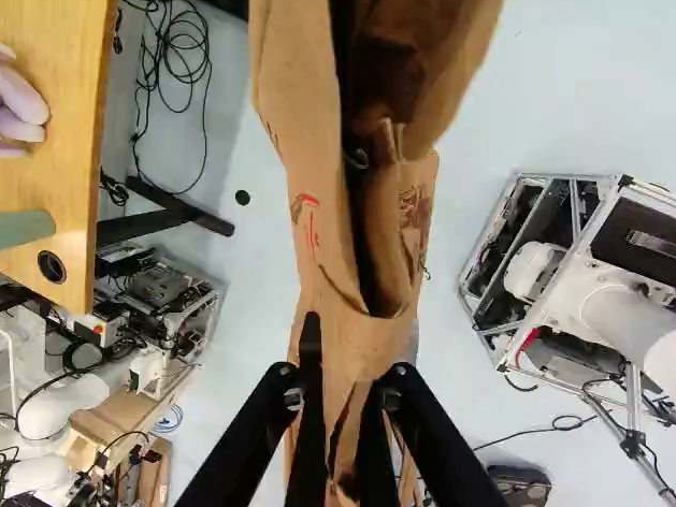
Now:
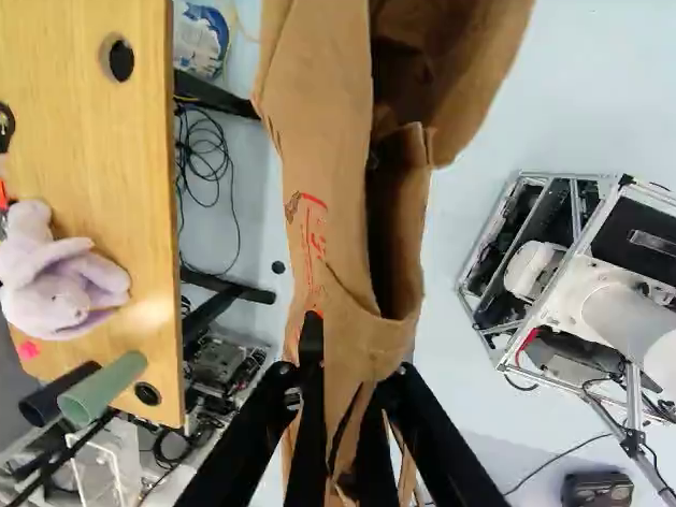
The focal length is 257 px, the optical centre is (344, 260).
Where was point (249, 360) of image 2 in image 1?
[192, 290]
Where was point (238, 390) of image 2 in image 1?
[168, 310]
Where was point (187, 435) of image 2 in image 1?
[102, 347]
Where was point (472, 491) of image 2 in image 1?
on the gripper
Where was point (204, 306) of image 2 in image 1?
[145, 215]
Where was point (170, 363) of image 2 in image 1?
[80, 238]
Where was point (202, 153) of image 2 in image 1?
[181, 48]
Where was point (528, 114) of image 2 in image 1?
[528, 84]
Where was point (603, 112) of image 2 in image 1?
[601, 100]
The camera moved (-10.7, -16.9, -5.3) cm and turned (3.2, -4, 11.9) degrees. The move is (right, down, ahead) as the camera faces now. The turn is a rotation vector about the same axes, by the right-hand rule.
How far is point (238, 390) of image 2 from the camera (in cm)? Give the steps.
Same point in image 1: (168, 310)
Lens distortion: small
Corrected for the turn = (168, 310) rotated by (-3.2, 4, -11.9) degrees = (205, 355)
Shift in y = 355 - 390 = -35 px
Pixels from centre = 355 - 260 = 95 px
Depth = (focal length * move down - pixels from centre * move ahead) / shift = (257 * (-16.9) - 95 * (-5.3)) / (-35) = (-4343.3 - (-503.5)) / (-35) = -3839.8 / (-35) = 109.7 cm
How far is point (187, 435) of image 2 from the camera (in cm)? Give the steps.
Same point in image 1: (102, 347)
Lens distortion: small
Corrected for the turn = (102, 347) rotated by (-3.2, 4, -11.9) degrees = (151, 403)
Shift in x = 151 - 187 = -36 px
Pixels from centre = 151 - 344 = -193 px
Depth = (focal length * move right - pixels from centre * move ahead) / shift = (257 * (-10.7) - (-193) * (-5.3)) / (-36) = (-2749.9 - 1022.9) / (-36) = -3772.8 / (-36) = 104.8 cm
